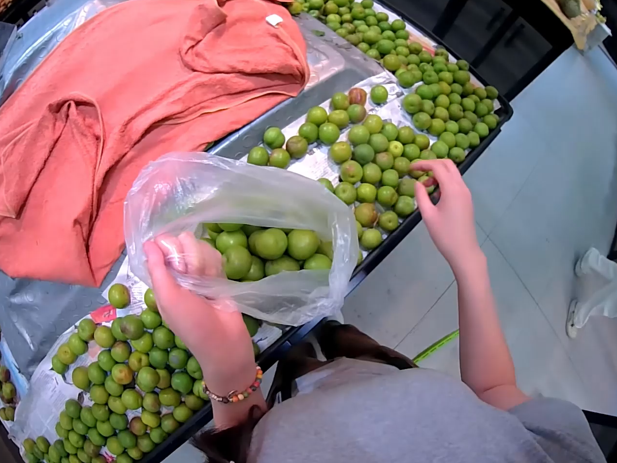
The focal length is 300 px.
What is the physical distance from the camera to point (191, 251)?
22.6 cm

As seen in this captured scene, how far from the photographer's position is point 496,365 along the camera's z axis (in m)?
0.292

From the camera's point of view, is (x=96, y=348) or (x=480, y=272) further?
(x=96, y=348)

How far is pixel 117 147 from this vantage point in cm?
36.7

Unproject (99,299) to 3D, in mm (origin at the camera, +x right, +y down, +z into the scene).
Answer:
(-358, 107, 407)

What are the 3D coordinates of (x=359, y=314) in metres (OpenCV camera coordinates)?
(0.249, 0.410, 1.428)

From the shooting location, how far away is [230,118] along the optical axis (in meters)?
0.442

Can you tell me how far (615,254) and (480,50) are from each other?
6.179 feet

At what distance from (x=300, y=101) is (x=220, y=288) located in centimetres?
39.0

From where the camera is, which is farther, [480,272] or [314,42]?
[314,42]

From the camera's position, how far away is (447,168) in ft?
1.073

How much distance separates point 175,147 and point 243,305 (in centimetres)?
29.9

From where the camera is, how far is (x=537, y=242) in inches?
63.89

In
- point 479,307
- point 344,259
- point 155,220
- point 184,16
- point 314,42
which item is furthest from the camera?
point 314,42

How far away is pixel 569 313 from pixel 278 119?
7.604 feet

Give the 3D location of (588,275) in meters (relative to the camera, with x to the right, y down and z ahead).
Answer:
(2.040, 0.292, 1.454)

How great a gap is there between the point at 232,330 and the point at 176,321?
4.6cm

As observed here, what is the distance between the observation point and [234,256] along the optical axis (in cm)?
31.8

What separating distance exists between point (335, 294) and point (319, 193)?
94 mm

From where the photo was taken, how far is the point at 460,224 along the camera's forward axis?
0.309 meters

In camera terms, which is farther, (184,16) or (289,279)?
(184,16)

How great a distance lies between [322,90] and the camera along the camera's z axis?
1.691 feet

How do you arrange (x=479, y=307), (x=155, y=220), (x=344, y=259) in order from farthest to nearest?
(x=479, y=307), (x=344, y=259), (x=155, y=220)
